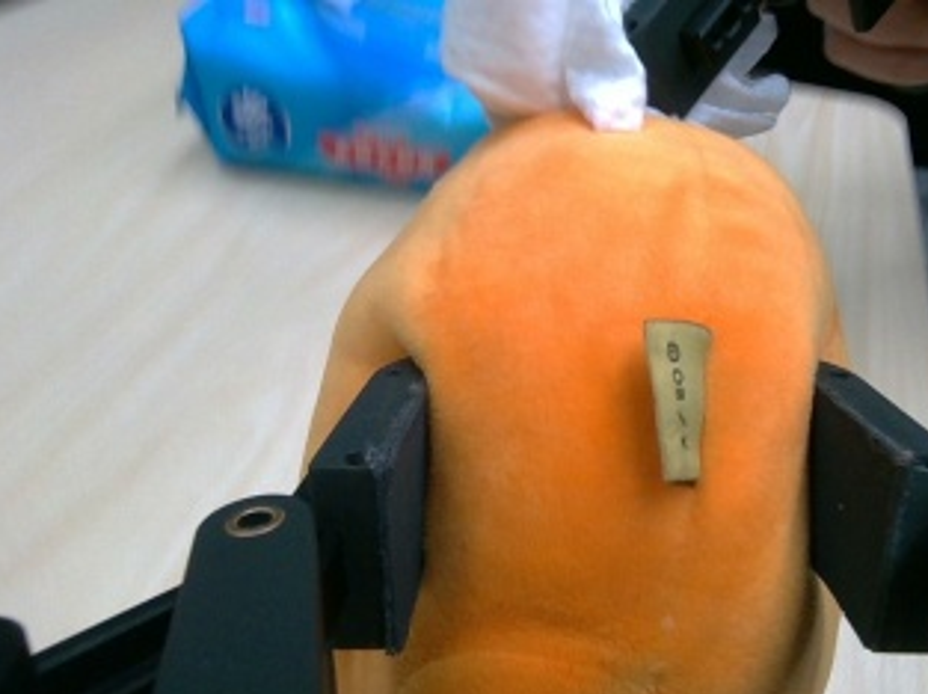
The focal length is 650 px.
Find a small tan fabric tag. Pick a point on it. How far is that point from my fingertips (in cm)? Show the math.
Where the fingertips would meet: at (605, 399), depth ~ 11.4 cm
Small tan fabric tag: at (677, 401), depth ~ 7.7 cm
Ahead = object depth - fingertip depth = 7.7 - 11.4 = -3.7 cm
Right of the fingertips ~ 0.6 cm
Down from the fingertips ~ -0.2 cm
Straight-line distance = sqrt(ahead**2 + right**2 + down**2) = sqrt((-3.7)**2 + 0.6**2 + (-0.2)**2) = 3.8 cm
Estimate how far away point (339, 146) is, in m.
0.29
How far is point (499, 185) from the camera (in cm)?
9.1
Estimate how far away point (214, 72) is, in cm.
27.8
